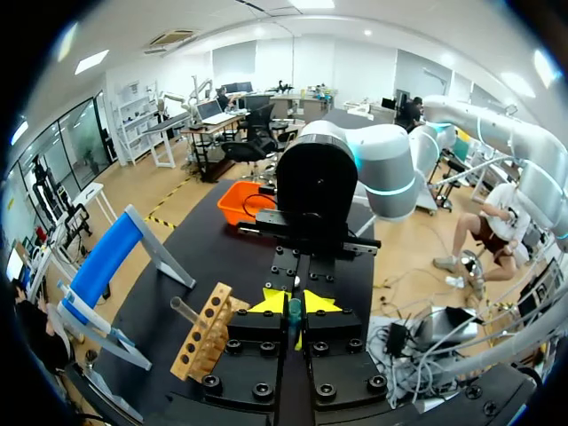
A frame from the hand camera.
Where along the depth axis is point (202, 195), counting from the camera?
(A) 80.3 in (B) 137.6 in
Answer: (A) 80.3 in
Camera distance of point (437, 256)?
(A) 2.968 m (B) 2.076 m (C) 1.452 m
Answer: (C) 1.452 m
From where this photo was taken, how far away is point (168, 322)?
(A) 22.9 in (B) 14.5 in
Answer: (B) 14.5 in
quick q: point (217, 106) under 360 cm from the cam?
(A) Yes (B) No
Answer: (A) Yes
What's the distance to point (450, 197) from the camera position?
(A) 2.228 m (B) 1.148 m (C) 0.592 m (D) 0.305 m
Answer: (A) 2.228 m
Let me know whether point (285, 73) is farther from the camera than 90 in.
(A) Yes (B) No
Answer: (A) Yes
